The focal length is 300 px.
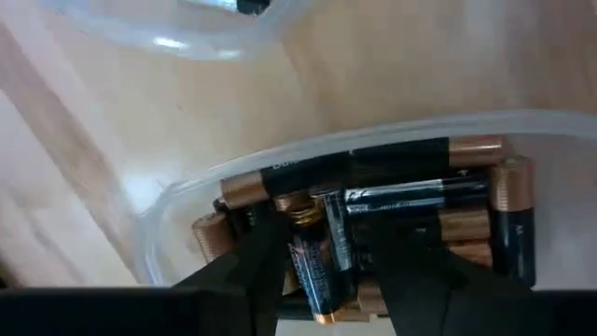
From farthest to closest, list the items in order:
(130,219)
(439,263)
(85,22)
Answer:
(130,219), (85,22), (439,263)

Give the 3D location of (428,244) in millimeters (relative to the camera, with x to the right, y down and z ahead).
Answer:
(39, 23, 93)

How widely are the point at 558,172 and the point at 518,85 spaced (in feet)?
0.10

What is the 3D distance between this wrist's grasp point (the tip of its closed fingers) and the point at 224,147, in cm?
5.0

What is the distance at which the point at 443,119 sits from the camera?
0.10 meters

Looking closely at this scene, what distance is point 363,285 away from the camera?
0.10m

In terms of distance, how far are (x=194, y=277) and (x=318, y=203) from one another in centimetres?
4.7

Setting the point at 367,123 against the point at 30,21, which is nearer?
the point at 367,123

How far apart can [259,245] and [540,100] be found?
0.09m

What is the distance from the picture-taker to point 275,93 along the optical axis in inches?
4.23

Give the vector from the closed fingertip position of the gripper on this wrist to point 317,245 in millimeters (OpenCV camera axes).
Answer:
(-5, 6, -10)

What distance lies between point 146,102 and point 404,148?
10.0cm

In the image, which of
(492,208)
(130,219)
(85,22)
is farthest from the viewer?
(130,219)

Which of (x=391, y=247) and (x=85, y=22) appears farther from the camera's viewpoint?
(x=85, y=22)

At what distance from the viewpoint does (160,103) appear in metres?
0.12

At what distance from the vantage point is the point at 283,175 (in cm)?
10.0

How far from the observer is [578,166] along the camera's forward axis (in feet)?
0.30

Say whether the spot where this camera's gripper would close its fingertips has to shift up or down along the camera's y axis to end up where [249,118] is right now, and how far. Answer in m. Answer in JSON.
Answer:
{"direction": "up", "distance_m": 0.039}

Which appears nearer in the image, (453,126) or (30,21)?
(453,126)

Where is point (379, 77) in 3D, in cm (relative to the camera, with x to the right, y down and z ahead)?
(2.5, -3.1, 9.8)

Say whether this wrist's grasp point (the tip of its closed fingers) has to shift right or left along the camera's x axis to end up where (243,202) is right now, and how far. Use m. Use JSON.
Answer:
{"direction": "left", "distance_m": 0.030}

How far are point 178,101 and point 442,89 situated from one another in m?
0.10

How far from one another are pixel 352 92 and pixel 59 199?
0.15 metres

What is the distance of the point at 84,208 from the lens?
14.7 centimetres

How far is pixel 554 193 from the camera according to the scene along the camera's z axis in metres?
0.10

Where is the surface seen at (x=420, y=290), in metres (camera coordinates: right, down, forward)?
(0.027, 0.027, 0.069)

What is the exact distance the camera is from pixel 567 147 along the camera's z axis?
91 millimetres
